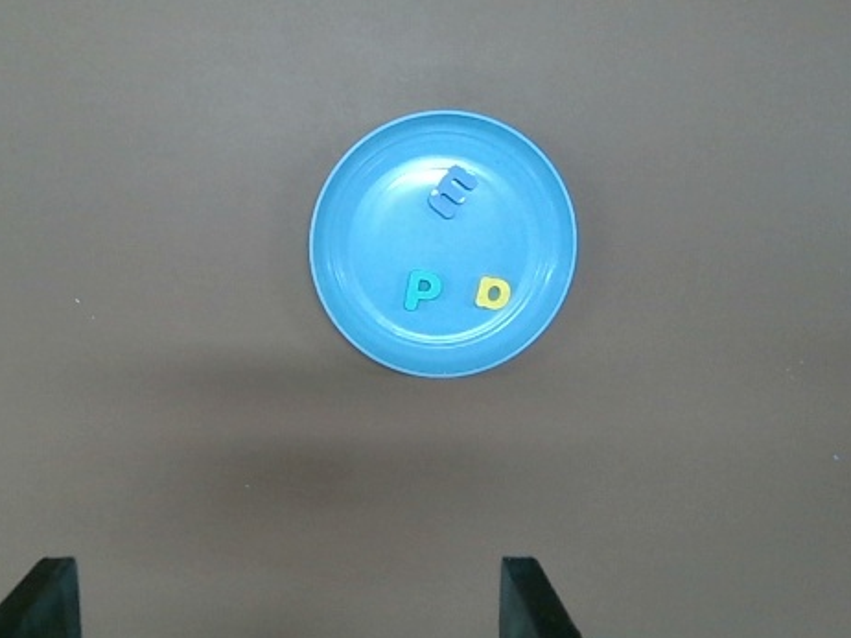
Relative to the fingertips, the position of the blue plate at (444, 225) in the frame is higher.
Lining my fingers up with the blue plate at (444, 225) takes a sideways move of 4 inches right.
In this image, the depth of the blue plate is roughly 21 inches.
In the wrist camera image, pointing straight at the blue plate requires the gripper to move up.
